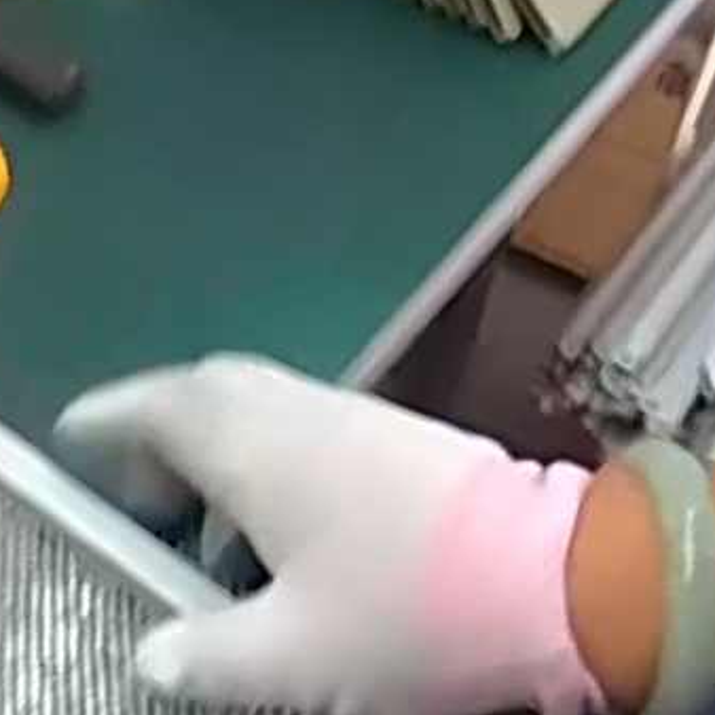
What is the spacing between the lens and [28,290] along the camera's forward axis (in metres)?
0.52

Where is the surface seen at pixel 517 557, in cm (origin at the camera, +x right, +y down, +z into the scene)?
(3.6, 4.5, 35.0)

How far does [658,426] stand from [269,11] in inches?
9.48

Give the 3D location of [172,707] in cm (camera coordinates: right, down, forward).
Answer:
(-4.9, 9.1, 39.6)

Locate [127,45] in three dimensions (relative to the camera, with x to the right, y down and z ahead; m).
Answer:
(-0.085, -0.117, 0.544)

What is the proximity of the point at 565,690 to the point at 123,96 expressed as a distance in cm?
28.4

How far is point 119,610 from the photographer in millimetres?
408

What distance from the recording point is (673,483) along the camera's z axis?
370 mm

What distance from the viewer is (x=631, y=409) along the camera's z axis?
0.65 m

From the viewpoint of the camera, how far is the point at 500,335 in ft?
4.63

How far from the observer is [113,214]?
528 mm

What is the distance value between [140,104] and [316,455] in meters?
0.22

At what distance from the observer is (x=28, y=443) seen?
41.6cm

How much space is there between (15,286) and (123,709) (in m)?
0.18

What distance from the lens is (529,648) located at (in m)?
0.35

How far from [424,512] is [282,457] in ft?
0.12

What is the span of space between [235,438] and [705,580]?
4.48 inches

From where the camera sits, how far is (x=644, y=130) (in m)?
1.41
